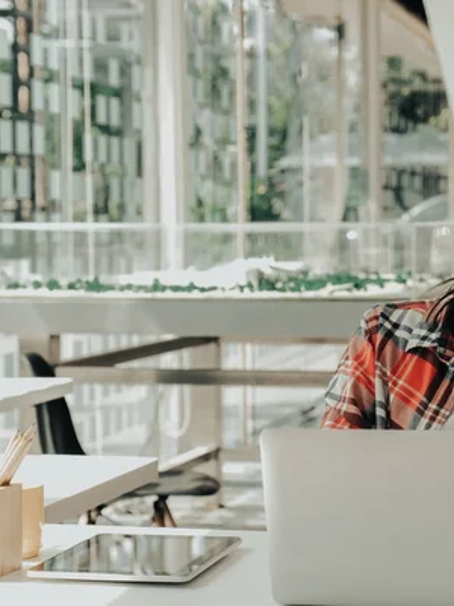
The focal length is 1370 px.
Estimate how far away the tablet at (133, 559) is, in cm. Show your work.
Opposite edges: (27, 575), (239, 537)
True span ≈ 30.9 cm
Span in pixels = √((239 - 27)² + (575 - 537)²) = 215 px
Depth = focal length × true span / span in pixels = 1370 × 30.9 / 215 = 196.9 cm
